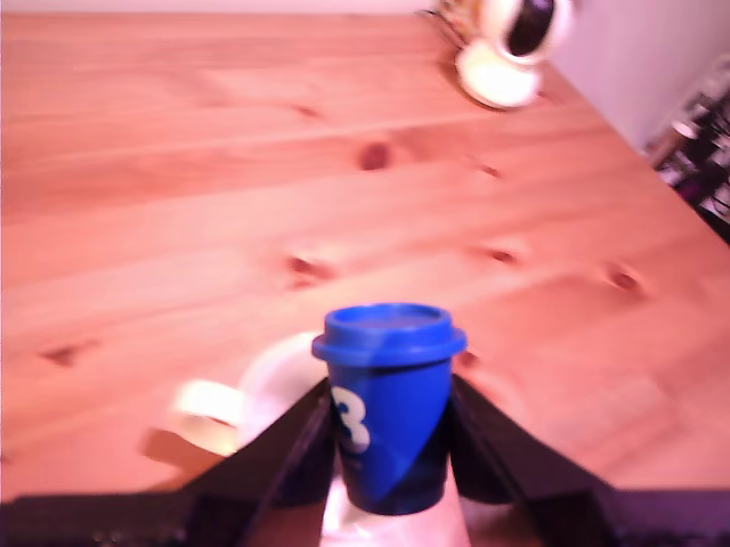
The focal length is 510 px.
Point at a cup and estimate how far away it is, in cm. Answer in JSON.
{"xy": [386, 352], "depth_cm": 10.1}
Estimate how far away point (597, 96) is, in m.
0.94
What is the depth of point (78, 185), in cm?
34.8
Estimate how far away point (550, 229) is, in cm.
44.8
